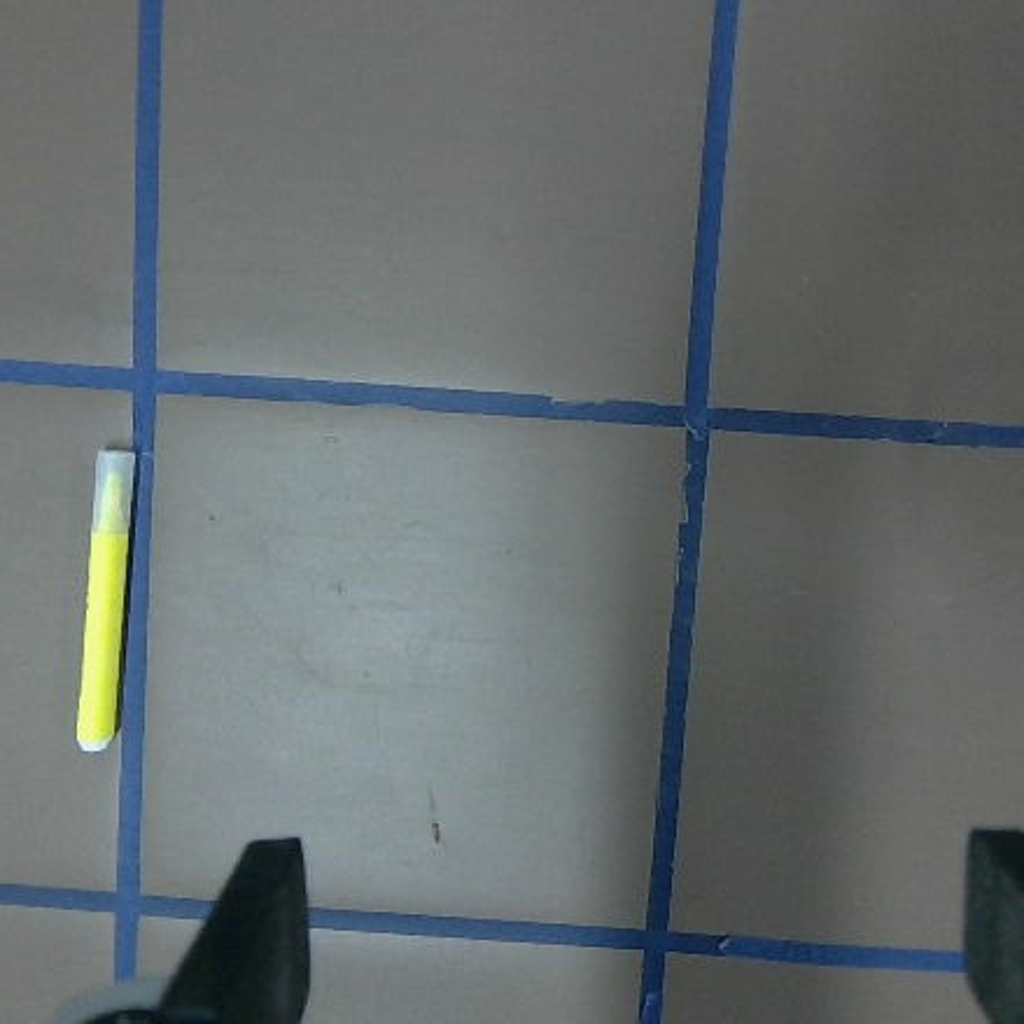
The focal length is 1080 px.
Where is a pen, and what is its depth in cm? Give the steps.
Location: (115, 465)
Edge pixels: (94, 750), (116, 450)
Apparent span = √((116 − 94)² + (750 − 450)²) = 301 px
Real span ≈ 13.3 cm
Distance from the camera = focal length × real span / apparent span = 1080 × 13.3 / 301 = 47.7 cm
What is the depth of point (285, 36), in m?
0.455
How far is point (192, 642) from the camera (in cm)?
48.2
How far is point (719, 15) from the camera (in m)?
0.452
